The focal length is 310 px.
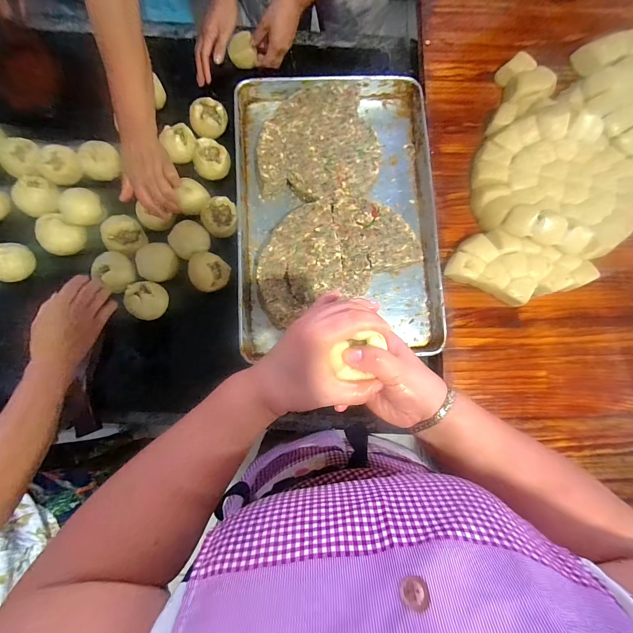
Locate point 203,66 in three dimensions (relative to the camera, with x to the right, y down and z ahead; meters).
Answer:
(-0.240, -0.533, 0.663)

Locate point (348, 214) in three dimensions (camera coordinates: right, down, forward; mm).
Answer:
(64, -202, 617)

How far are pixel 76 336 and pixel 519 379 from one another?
782 mm

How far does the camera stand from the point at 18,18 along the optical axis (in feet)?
2.27

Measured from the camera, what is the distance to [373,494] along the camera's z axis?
0.869ft

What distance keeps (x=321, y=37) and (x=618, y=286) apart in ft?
2.88

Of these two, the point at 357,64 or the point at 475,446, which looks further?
the point at 357,64

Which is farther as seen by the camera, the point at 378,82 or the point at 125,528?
the point at 378,82

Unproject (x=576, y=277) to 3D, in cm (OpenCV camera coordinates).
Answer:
(49.5, -7.3, 59.2)

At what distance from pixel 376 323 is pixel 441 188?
494 millimetres

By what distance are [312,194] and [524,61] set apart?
1.741ft

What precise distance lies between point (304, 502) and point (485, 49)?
37.94 inches

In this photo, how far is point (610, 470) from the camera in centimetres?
60.9

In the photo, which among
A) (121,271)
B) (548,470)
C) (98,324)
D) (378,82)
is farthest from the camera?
(378,82)

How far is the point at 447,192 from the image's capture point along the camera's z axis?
2.133 ft

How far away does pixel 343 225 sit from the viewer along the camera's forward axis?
619 mm

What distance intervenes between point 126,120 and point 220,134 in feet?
0.64

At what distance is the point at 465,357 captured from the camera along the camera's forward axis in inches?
24.02

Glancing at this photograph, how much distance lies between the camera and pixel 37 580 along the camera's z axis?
0.732 feet

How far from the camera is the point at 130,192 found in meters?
0.59

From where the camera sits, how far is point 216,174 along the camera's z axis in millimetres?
653

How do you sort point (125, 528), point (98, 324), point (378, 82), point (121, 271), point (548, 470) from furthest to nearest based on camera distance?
point (378, 82)
point (121, 271)
point (98, 324)
point (548, 470)
point (125, 528)
